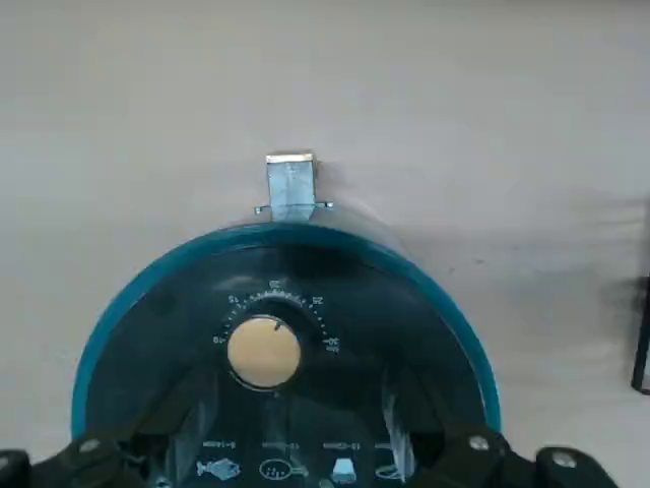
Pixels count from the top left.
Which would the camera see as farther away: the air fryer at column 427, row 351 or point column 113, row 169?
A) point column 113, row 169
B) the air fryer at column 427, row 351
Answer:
A
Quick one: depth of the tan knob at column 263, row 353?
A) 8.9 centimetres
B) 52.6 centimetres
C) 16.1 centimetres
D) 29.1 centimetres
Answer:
C
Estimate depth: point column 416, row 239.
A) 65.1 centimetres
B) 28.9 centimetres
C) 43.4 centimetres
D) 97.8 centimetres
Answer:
C
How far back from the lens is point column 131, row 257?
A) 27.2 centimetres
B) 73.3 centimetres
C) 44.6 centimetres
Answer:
C
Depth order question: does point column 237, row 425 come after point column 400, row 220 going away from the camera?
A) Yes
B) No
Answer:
B
